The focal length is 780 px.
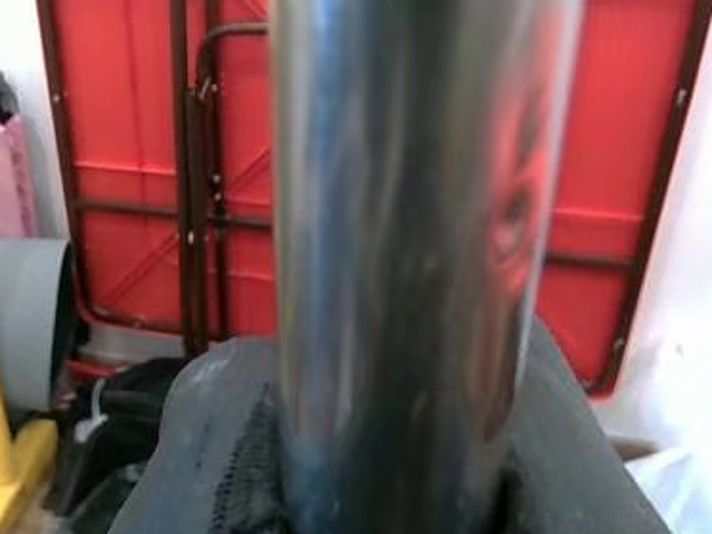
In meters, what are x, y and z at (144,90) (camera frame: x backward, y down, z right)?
(-1.069, -0.248, -0.299)

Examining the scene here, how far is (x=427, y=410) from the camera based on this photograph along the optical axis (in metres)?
0.063

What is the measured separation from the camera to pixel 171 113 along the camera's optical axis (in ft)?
3.551

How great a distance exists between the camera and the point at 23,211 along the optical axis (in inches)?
47.41

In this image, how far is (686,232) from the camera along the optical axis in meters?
1.102

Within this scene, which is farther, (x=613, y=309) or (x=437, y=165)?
(x=613, y=309)

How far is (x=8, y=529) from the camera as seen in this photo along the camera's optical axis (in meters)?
1.120

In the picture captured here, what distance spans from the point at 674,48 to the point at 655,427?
50.9cm

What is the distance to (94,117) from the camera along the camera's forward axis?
1101 mm

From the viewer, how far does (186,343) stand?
1.189 metres

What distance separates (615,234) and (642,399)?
0.267m

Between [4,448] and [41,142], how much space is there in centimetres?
47.6

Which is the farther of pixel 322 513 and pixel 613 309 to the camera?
pixel 613 309

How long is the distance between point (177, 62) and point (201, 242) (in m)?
0.261

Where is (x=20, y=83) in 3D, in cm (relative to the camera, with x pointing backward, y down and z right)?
(-115.7, -28.6, -52.3)

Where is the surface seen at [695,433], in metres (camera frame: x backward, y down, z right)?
(-1.058, 0.211, 0.428)

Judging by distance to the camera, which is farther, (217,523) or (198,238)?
(198,238)

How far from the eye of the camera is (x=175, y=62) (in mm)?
981

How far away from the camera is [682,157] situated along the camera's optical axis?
3.459 ft

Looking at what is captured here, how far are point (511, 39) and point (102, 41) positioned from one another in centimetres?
109.4

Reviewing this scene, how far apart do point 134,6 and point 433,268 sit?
1060mm
